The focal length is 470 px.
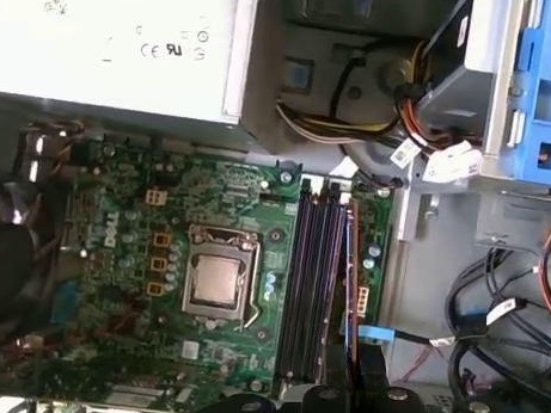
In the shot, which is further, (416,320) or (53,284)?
(416,320)

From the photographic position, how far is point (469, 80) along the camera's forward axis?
0.21m

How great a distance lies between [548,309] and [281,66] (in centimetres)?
27.3

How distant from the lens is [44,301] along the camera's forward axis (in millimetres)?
306

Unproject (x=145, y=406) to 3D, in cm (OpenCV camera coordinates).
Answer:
(-7.9, 12.2, 29.2)

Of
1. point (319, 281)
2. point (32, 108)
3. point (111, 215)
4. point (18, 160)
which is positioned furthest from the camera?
point (111, 215)

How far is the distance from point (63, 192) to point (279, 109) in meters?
0.15

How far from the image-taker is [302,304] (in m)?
0.34

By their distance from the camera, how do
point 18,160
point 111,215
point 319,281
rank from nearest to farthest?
point 18,160 → point 319,281 → point 111,215

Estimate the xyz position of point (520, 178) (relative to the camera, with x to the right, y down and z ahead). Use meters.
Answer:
(0.101, -0.012, 0.186)

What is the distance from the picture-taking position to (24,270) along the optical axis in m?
0.28

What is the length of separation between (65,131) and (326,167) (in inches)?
7.07

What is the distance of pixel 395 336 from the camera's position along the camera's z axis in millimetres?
331

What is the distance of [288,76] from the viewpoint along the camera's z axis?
1.167 feet

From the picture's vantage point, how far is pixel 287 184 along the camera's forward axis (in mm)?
349

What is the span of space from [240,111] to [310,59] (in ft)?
0.55

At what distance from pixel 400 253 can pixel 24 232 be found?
25.2 centimetres

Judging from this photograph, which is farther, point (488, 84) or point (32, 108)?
point (32, 108)

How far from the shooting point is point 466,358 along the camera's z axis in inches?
13.32

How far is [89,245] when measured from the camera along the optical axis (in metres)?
0.36

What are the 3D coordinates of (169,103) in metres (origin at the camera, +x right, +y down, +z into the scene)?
(-0.046, -0.045, 0.210)

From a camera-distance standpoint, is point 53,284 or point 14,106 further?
point 53,284

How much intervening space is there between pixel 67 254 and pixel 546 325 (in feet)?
1.21
